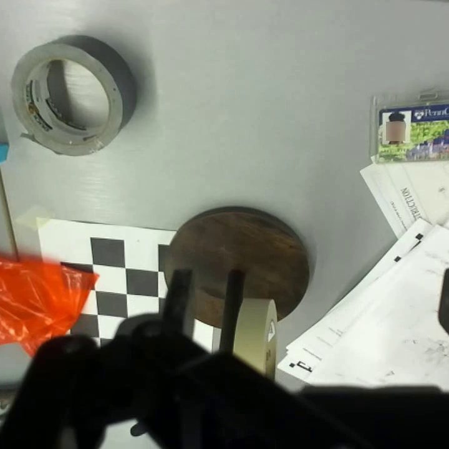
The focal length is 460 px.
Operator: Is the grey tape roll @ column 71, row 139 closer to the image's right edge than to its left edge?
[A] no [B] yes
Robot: [A]
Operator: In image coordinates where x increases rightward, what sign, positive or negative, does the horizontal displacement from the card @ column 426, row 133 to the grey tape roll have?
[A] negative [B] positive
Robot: [A]
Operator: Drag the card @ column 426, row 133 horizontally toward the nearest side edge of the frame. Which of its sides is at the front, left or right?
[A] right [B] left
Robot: [A]
